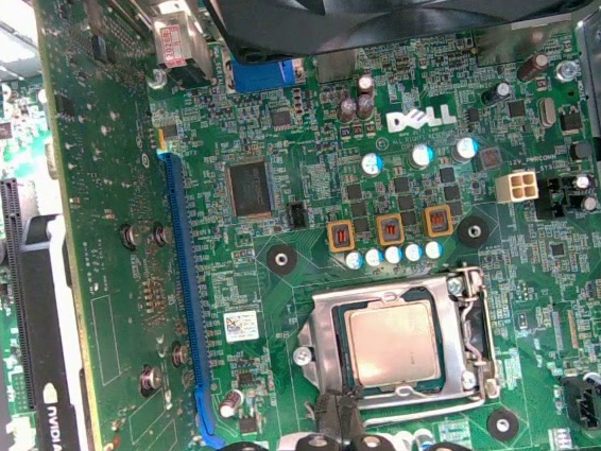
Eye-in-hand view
how far away is the green motherboard at (320, 181) from the metal-framed socket at (467, 334)
Answer in centimeters. Roughly is fine.
8
depth of the graphics card at (95, 235)
Answer in centimeters. Roughly is fine.
10
The cpu at (393, 342) — depth, in centimeters? Roughly is fine.
16
Looking at this photo, what's the depth of the black fan at (393, 1), in centimeters? Roughly is fine.
11
Let me know whether the point at (219, 311) is farther from the camera than 10 centimetres. (yes/no)
Yes
